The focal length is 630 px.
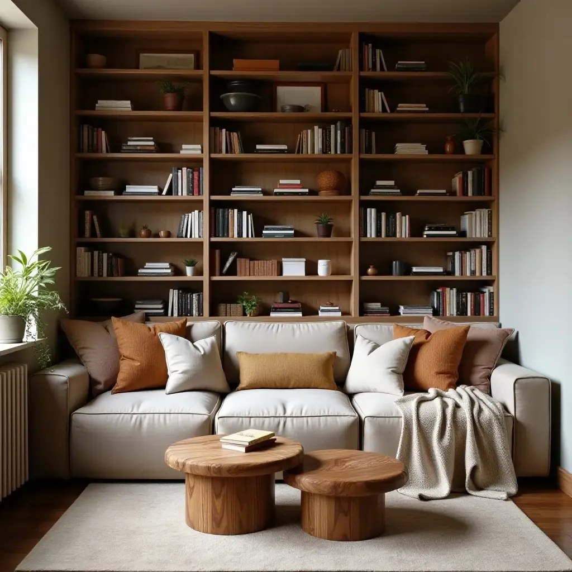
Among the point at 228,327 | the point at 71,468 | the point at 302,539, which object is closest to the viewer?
the point at 302,539

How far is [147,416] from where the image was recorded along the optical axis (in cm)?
347

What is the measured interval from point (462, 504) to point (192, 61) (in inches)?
140

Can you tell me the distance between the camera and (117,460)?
3467 mm

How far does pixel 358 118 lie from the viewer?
4598mm

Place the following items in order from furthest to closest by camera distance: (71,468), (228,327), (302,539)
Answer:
(228,327), (71,468), (302,539)

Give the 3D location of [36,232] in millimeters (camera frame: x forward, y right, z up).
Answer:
(3865, -1538, 328)

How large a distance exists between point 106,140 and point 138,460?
2.39m

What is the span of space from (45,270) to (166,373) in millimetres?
944

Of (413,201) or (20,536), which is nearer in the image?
(20,536)

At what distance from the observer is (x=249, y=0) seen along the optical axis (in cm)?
418

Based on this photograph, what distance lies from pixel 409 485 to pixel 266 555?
1.05 m

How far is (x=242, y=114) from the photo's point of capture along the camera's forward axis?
4.56 m

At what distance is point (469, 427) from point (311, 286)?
1891mm

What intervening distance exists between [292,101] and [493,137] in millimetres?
1524

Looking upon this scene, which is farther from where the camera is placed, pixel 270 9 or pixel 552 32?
pixel 270 9

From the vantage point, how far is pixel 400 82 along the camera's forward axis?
4.81 meters

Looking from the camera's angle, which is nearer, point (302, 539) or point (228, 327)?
point (302, 539)

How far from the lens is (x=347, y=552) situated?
259 cm

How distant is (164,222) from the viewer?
15.9ft

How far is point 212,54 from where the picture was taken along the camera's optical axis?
4.82m

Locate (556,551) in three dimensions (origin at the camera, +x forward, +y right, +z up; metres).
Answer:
(2.61, 1.12, -1.10)

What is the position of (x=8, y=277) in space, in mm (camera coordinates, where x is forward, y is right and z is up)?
(3443, -1523, 47)
